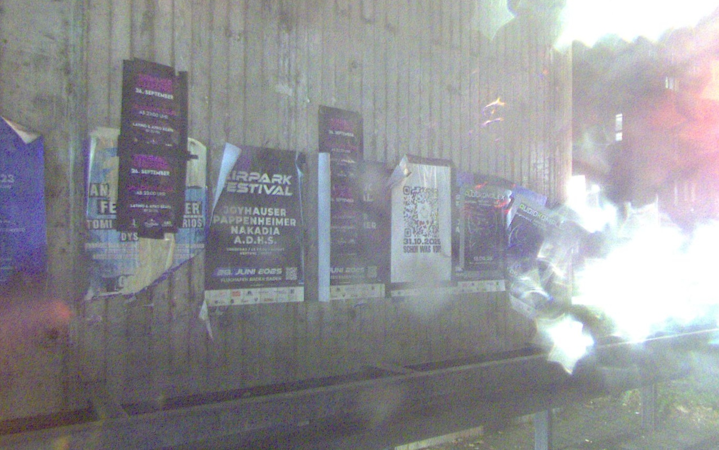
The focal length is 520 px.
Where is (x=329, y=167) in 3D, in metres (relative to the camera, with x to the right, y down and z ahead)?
(-0.19, -0.33, 3.07)

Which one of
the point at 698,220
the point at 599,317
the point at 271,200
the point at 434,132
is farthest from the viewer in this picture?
the point at 698,220

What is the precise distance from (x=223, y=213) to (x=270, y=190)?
0.32m

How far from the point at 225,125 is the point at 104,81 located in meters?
0.62

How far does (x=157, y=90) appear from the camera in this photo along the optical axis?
8.18 feet

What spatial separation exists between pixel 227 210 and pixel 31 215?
0.92 meters

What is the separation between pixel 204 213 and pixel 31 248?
2.65 feet

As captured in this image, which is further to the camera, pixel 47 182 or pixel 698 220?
pixel 698 220

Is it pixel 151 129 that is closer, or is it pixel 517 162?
pixel 151 129

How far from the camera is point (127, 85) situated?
2.41 metres

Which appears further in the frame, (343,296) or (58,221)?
(343,296)

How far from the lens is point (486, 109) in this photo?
402cm

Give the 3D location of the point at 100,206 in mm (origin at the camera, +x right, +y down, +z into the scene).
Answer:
(-1230, -84, 2355)

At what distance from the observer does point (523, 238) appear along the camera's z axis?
13.1 feet

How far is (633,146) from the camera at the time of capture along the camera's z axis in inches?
1768

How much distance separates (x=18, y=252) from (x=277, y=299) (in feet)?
4.27

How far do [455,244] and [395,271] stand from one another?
59cm

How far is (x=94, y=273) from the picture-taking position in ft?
7.60

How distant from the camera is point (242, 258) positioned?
108 inches

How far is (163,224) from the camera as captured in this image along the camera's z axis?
98.5 inches

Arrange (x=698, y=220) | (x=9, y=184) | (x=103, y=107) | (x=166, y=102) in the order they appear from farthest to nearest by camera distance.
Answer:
(x=698, y=220) → (x=166, y=102) → (x=103, y=107) → (x=9, y=184)

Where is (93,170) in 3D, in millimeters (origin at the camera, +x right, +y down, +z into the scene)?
(-1258, -246, 2350)

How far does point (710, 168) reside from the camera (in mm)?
52997
